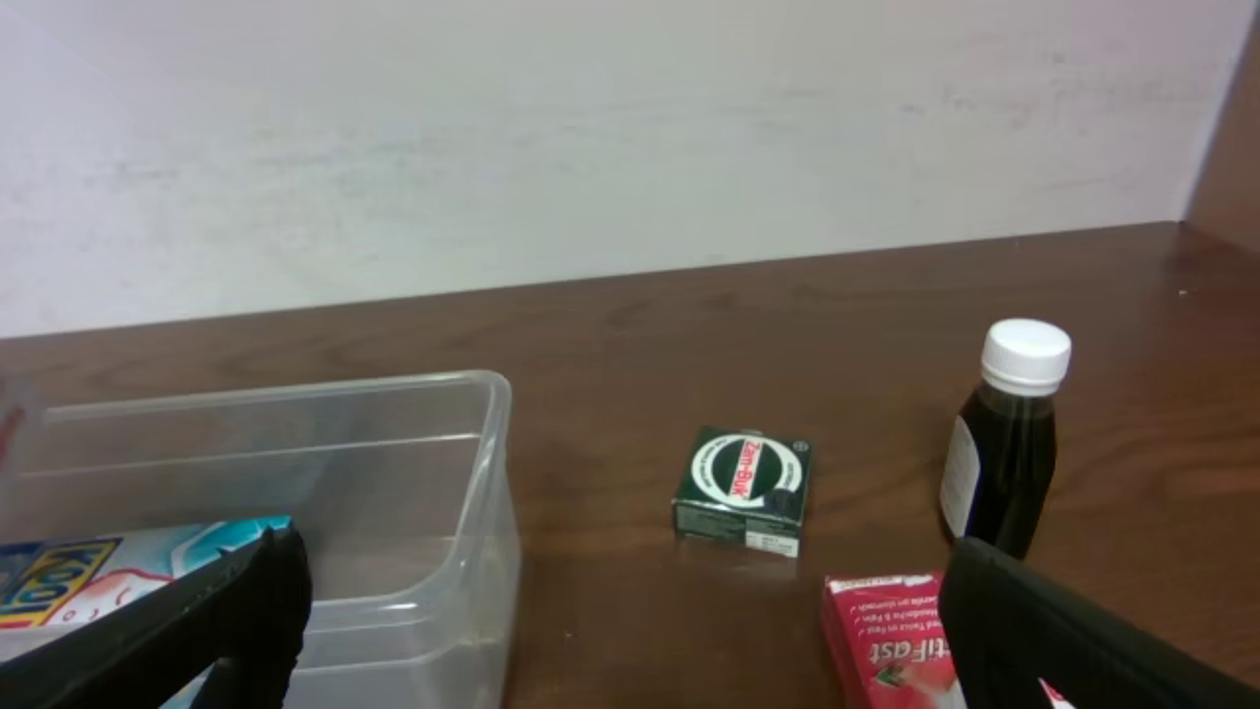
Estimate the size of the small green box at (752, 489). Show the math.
True size: about 6.0 cm
Edge pixels: (684, 476), (804, 500)
Apparent size = sqrt((804 - 684)^2 + (500 - 476)^2) = 122 px
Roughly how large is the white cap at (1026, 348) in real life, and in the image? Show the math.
True size: about 3.1 cm
Edge pixels: (1026, 320), (1026, 394)
Apparent size = 394 - 320 = 74 px
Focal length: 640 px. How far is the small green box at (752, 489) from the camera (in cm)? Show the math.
Depth = focal length * true size / apparent size = 640 * 6.0 / 122 = 31.5 cm
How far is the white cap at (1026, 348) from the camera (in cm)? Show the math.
Depth = focal length * true size / apparent size = 640 * 3.1 / 74 = 26.8 cm
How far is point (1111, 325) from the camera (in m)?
0.457
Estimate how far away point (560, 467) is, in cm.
37.9
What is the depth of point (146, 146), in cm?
53.4
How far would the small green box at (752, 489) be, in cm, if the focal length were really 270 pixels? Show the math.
Depth = focal length * true size / apparent size = 270 * 6.0 / 122 = 13.3 cm
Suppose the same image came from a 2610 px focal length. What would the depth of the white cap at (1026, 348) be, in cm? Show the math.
Depth = focal length * true size / apparent size = 2610 * 3.1 / 74 = 109.3 cm
